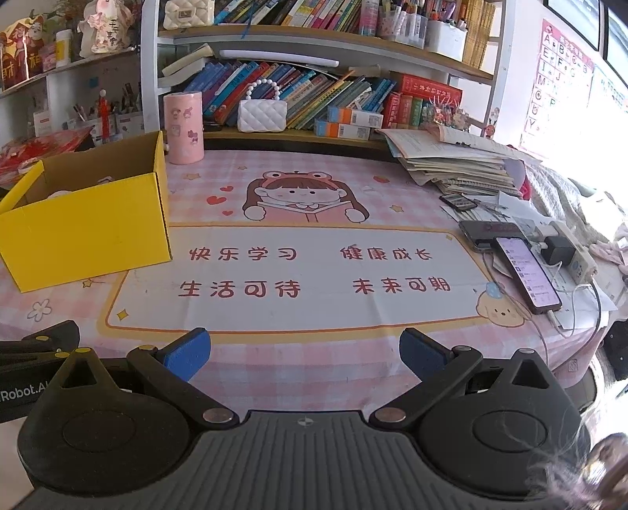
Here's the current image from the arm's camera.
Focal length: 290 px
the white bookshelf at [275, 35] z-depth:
58.1 centimeters
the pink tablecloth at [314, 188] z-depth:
54.5 centimeters
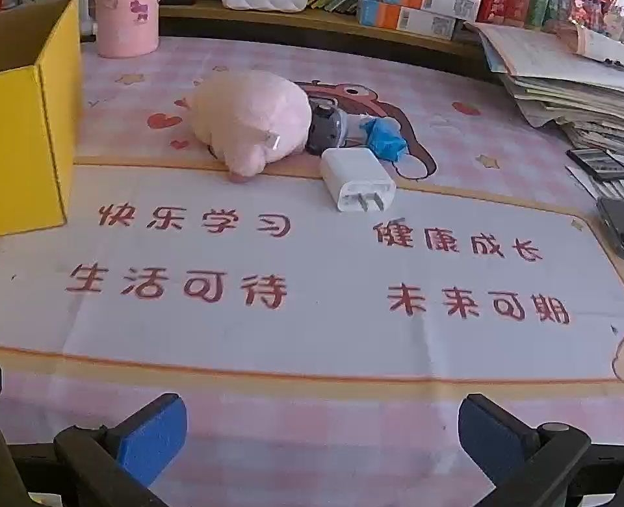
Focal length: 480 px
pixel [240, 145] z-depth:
35.1 centimeters
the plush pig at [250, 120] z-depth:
34.0 centimeters
